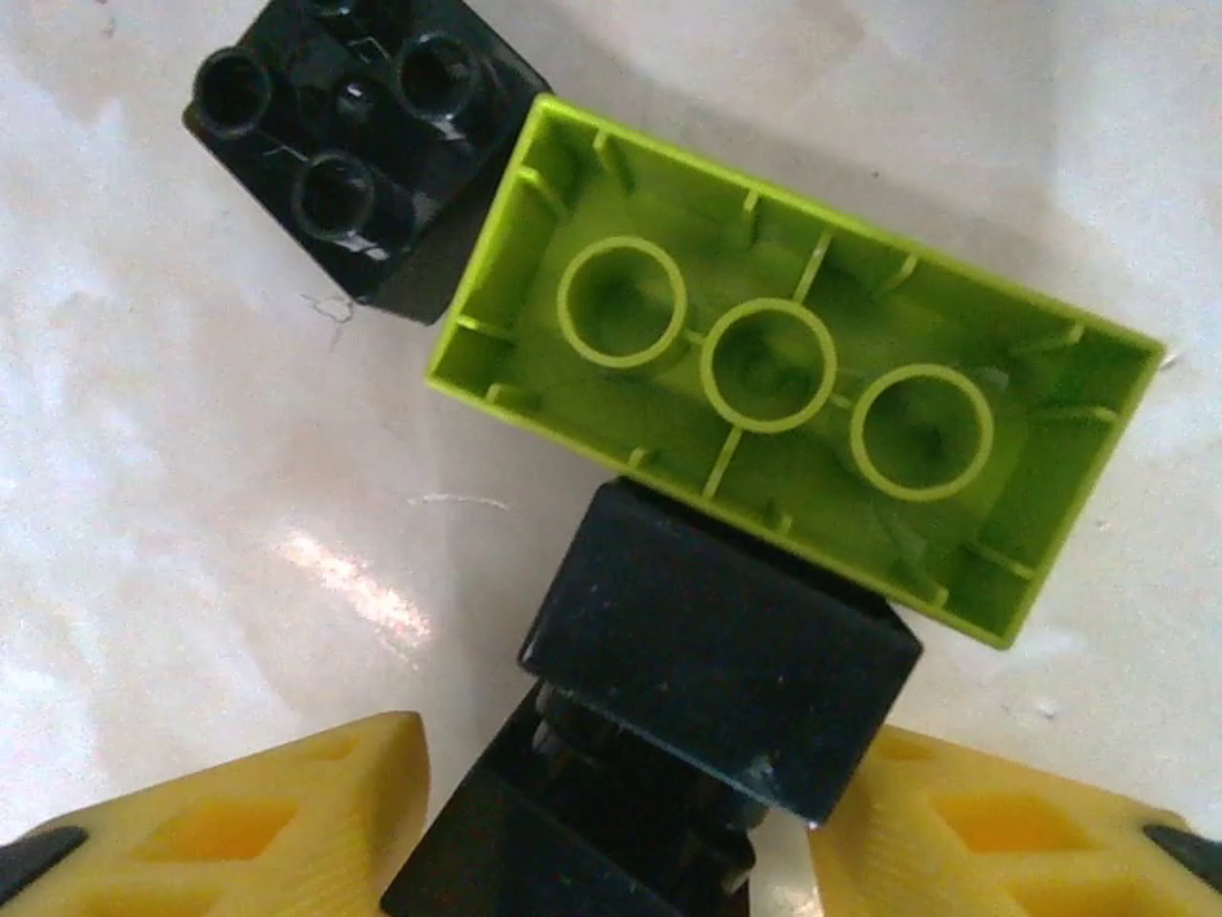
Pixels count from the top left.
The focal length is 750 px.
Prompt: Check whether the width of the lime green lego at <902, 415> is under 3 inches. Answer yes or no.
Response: yes

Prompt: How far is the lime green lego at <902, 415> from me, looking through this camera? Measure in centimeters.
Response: 8

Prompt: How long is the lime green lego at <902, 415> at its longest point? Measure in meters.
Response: 0.06

